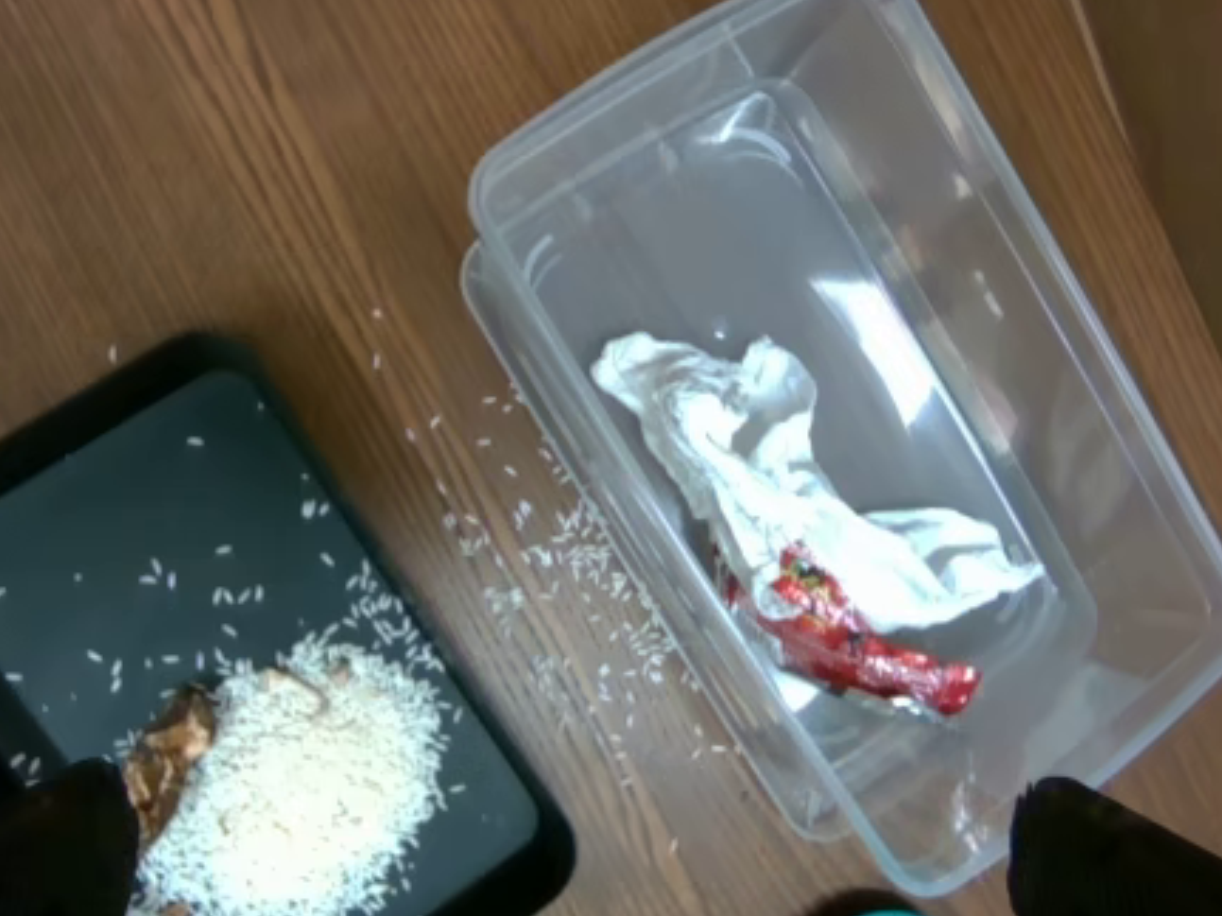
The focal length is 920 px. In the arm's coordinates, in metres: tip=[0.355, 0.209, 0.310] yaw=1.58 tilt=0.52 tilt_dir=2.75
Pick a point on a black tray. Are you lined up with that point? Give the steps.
Black tray: pixel (163, 472)
Going straight down, the gripper lands at: (421, 576)
Offset right in the picture ≈ -0.107 m
Offset up in the picture ≈ 0.045 m
Picture right, in the arm's axes = (cos(yaw), sin(yaw)) = (cos(1.58), sin(1.58)) = (-0.009, 1.000)
Picture up, in the arm's axes = (-sin(yaw), cos(yaw)) = (-1.000, -0.009)
Move = offset right * picture right + offset up * picture up = -0.107 * (-0.009, 1.000) + 0.045 * (-1.000, -0.009) = (-0.044, -0.107) m
Target = tip + move = (0.355, 0.209) + (-0.044, -0.107) = (0.311, 0.102) m
Length of the move = sqrt((-0.044)^2 + (-0.107)^2) = 0.116 m
Lined up (within 0.02 m)? 0.116 >= 0.02, so no
